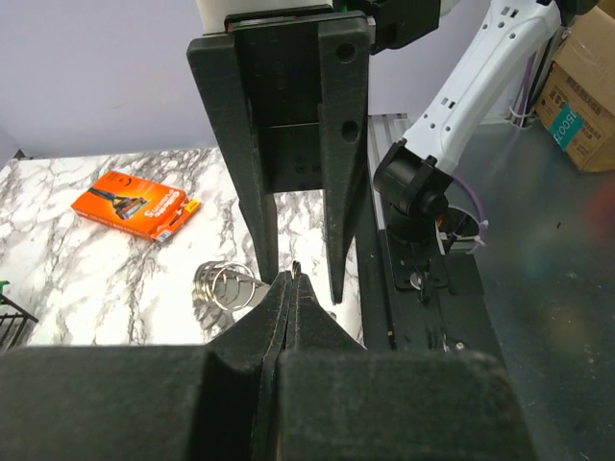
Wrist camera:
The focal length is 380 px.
Seen from the camera, the spot at pixel (534, 327) lies at a depth of 0.456m.
Of the two, the spot at pixel (555, 76) and the spot at pixel (184, 99), the farther is the spot at pixel (184, 99).
Looking through the camera, the spot at pixel (571, 203) is about 0.576m away.
The real-world distance between the spot at pixel (186, 101) and the spot at pixel (184, 99) is approximately 0.005m.
Comparing how far the spot at pixel (278, 156) and the spot at pixel (514, 110) are from the camera, the farther is the spot at pixel (514, 110).
From the lens, the spot at pixel (186, 101) is about 0.729m away.
